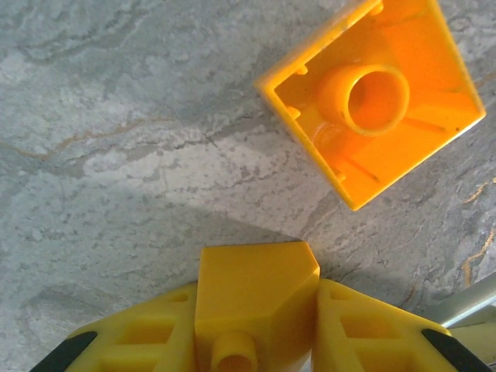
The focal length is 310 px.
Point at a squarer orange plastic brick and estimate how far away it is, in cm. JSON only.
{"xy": [376, 92], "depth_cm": 6.2}
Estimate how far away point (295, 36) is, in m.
0.071
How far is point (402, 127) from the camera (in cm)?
6.6
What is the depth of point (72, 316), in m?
0.092
